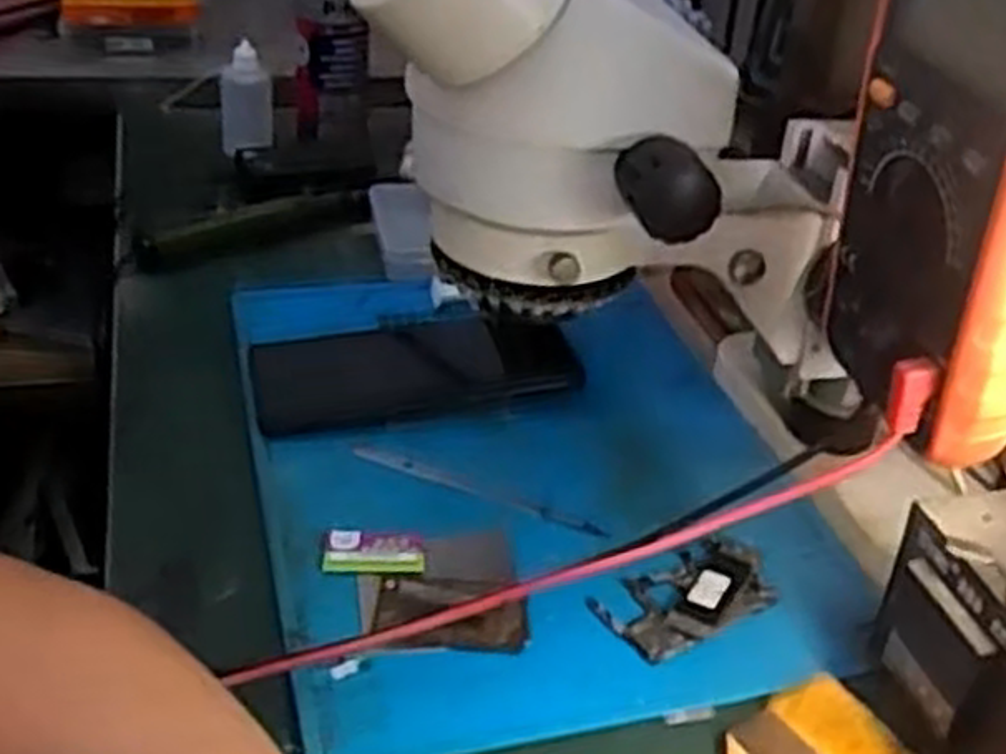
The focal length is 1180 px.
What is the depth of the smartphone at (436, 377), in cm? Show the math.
Edges: (252, 396), (573, 352)
Actual span across the line of sight ~ 17.2 cm
Span in the image = sqrt((573 - 252)**2 + (396 - 352)**2) = 324 px
Distance from the camera = focal length * actual span / span in the image = 1180 * 17.2 / 324 = 62.6 cm
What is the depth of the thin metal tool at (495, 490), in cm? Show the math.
Edges: (355, 446), (608, 533)
Actual span across the line of sight ~ 12.5 cm
Span in the image = sqrt((608 - 355)**2 + (533 - 446)**2) = 268 px
Distance from the camera = focal length * actual span / span in the image = 1180 * 12.5 / 268 = 55.0 cm
